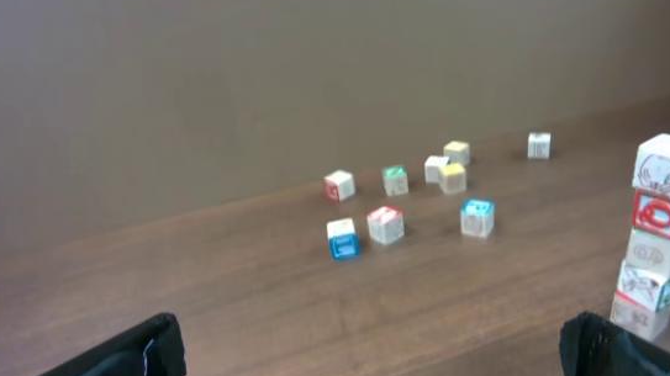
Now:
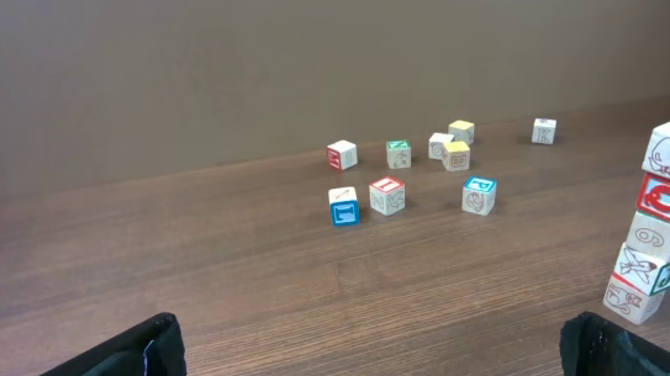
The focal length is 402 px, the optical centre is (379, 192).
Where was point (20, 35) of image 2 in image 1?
[18, 95]
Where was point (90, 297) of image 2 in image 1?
hidden
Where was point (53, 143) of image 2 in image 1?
[54, 196]
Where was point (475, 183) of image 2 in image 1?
[472, 205]
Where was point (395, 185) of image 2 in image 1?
[392, 214]
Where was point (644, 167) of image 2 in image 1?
[634, 184]
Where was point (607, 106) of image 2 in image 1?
[601, 115]
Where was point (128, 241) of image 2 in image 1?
[131, 289]
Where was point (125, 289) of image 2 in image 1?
hidden
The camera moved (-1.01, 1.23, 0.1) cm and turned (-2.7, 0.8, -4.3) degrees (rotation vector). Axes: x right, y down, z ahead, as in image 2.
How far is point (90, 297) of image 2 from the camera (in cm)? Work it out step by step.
In image 1: hidden, so can't triangulate
Depth ≈ 36.0 cm
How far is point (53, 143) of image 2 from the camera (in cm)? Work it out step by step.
In image 1: (54, 196)
Lens distortion: small
Without the rotation = (54, 196) rotated by (2.7, -0.8, 4.3) degrees = (45, 152)
Disparity in y = 152 − 143 = 9 px, too small to triangulate
Depth ≈ 52.6 cm
